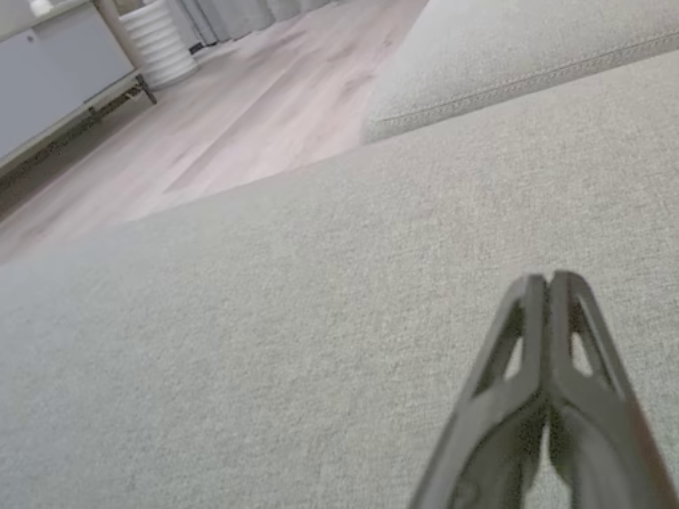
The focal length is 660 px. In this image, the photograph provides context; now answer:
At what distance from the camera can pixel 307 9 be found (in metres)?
3.922

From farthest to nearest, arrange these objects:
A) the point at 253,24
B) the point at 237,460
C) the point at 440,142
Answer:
the point at 253,24 > the point at 440,142 > the point at 237,460

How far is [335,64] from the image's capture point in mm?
2509

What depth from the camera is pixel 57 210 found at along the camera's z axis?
235.5 centimetres

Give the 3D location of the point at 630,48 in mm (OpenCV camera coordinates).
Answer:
(254, -187, 541)

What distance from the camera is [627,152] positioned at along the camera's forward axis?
0.956 feet

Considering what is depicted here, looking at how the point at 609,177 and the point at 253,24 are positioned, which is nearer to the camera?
the point at 609,177

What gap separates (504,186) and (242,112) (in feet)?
7.304

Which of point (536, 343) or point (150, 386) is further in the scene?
point (150, 386)

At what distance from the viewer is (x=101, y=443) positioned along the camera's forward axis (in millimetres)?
305

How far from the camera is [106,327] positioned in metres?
0.394

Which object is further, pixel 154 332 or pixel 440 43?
pixel 440 43

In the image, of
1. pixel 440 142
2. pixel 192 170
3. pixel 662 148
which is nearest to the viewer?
pixel 662 148

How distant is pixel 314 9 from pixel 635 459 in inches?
161.16

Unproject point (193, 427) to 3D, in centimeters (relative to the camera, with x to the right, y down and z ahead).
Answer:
(-5.4, 6.7, 28.1)

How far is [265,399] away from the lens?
0.273 meters

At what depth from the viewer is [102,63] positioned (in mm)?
3029

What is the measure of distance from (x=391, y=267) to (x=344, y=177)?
0.146m

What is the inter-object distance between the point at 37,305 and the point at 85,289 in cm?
3.7

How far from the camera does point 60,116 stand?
2792 mm

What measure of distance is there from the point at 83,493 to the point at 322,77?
88.32 inches

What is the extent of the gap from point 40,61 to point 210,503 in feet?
9.280

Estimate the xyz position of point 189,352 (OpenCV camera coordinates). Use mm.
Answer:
(-64, 44, 327)
